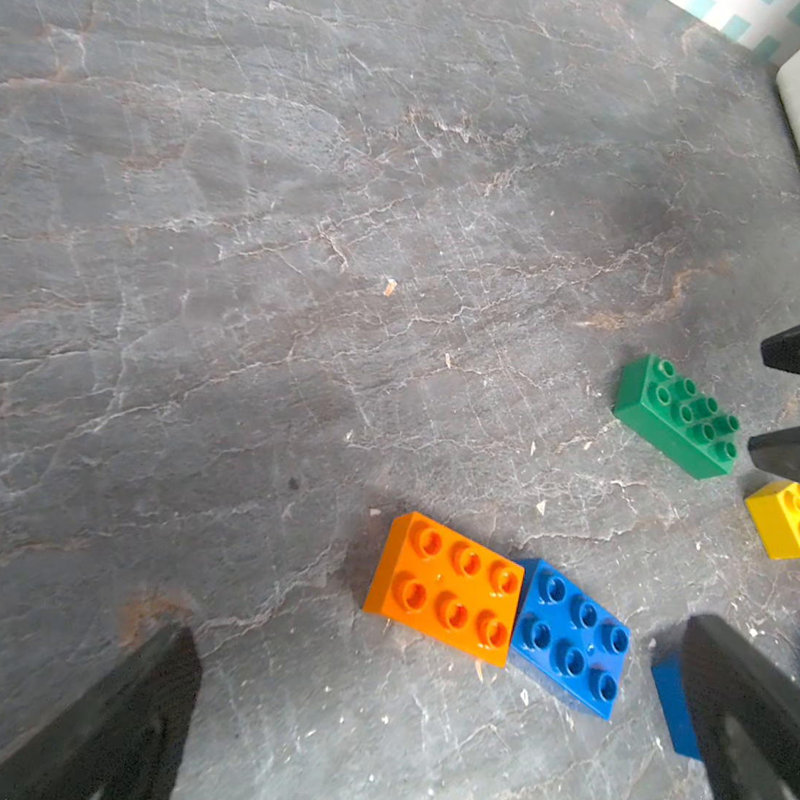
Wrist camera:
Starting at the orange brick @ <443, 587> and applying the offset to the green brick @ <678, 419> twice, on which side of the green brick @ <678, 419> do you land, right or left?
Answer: right
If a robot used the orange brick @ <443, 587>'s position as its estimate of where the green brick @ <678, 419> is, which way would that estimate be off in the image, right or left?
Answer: left
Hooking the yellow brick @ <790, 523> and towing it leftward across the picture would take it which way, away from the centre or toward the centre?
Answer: toward the centre
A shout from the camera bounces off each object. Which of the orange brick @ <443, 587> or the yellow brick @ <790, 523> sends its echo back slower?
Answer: the yellow brick
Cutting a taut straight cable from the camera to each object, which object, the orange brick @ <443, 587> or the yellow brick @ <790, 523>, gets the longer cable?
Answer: the yellow brick
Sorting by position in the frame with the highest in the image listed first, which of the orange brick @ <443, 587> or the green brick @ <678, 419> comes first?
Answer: the green brick
